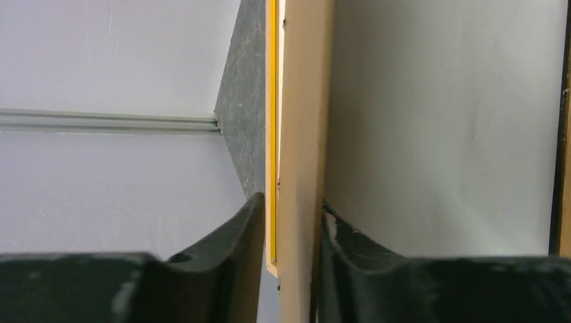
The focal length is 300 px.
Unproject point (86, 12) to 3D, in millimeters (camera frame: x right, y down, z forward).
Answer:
(-323, -242, 486)

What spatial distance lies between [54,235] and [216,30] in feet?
1.457

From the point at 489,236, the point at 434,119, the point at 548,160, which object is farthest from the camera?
the point at 434,119

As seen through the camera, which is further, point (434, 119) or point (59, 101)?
point (59, 101)

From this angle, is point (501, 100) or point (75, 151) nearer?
point (501, 100)

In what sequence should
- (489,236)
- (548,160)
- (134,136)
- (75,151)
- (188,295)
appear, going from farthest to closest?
1. (134,136)
2. (75,151)
3. (489,236)
4. (548,160)
5. (188,295)

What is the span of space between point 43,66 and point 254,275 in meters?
0.620

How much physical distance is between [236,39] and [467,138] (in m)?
0.466

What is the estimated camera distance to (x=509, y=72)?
169 millimetres

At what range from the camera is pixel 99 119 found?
61.5 centimetres

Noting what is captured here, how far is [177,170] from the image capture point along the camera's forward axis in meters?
0.623

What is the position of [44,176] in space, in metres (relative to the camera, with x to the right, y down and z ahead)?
(-0.411, 0.025, 0.513)

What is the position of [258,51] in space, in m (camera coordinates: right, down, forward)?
(-0.042, -0.174, 0.470)

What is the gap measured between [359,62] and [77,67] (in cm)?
52.5

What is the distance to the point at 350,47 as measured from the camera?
26.9cm

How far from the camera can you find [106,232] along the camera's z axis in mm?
485

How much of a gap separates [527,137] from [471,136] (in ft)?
0.100

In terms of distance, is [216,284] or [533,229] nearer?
[216,284]

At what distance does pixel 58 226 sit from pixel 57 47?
29.8 centimetres

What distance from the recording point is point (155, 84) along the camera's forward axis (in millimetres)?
619

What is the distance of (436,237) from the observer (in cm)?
21.3

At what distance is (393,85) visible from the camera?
0.798 feet

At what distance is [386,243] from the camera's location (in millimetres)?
254
